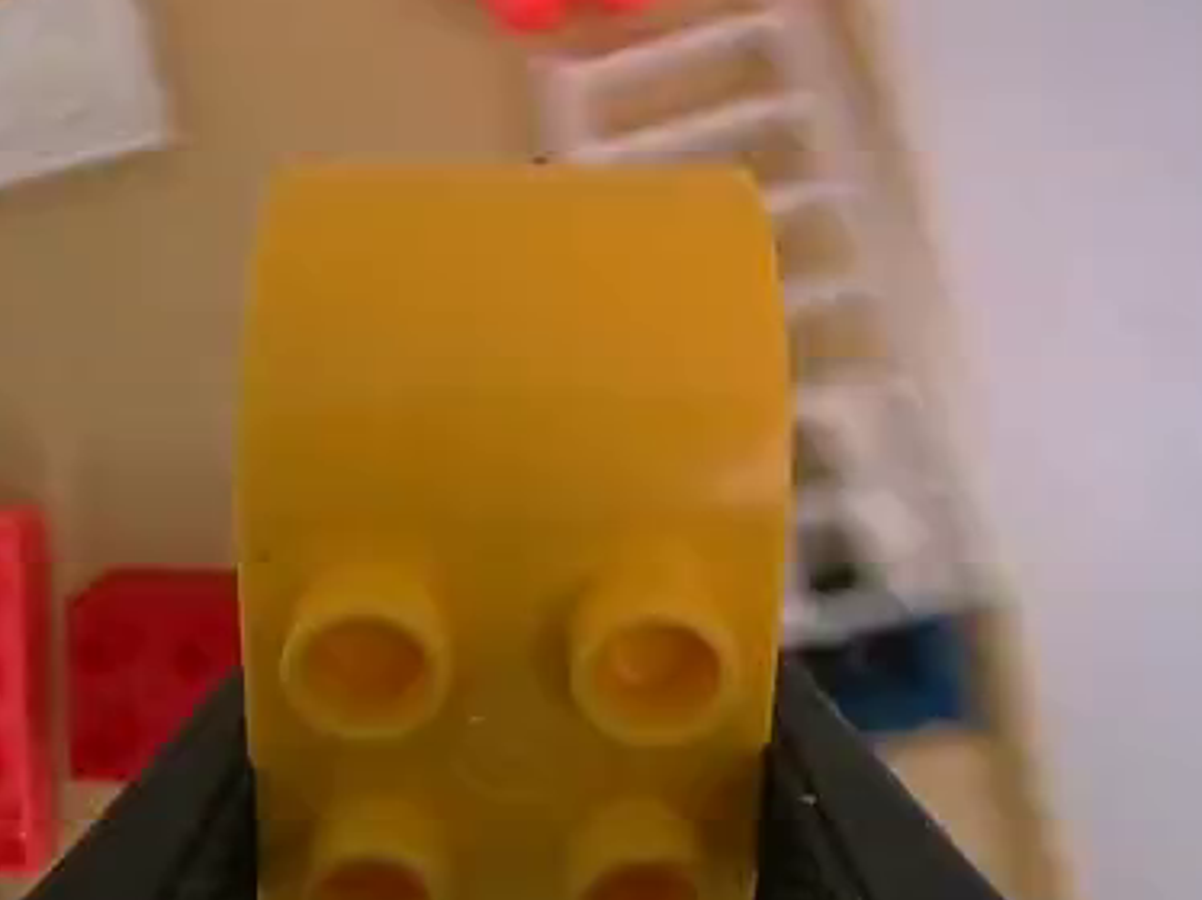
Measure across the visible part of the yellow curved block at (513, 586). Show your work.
Real size ≈ 3.3 cm
Endpoints: (242, 586), (779, 586)
Size in the image = 779 - 242 = 537 px
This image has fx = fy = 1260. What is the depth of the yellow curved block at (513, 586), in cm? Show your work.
Distance = focal length * real size / size in the image = 1260 * 3.3 / 537 = 7.7 cm
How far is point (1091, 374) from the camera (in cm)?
21.1
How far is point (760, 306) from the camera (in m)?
0.081
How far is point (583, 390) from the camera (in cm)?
7.7
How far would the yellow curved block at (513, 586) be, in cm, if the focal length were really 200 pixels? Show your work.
Distance = focal length * real size / size in the image = 200 * 3.3 / 537 = 1.2 cm
